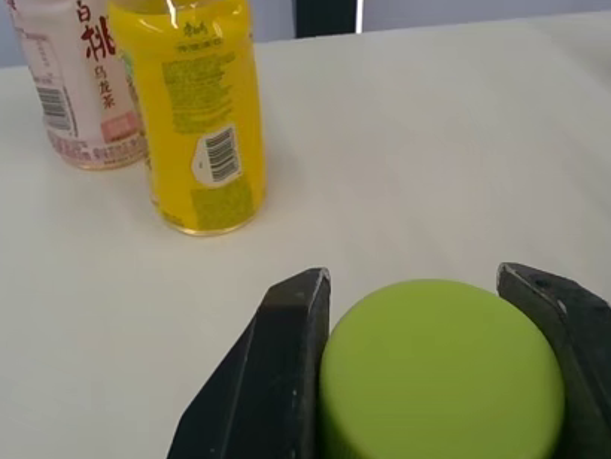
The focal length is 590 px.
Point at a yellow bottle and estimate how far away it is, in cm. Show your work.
Location: (179, 18)
Edge pixels: (130, 74), (250, 46)
Size in pixels = sqrt((250 - 130)**2 + (74 - 46)**2) = 123 px
True size ~ 5.3 cm
Distance = focal length * true size / size in pixels = 590 * 5.3 / 123 = 25.4 cm
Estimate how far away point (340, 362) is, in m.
0.07
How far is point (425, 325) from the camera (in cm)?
7.9
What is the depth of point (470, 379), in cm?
7.2
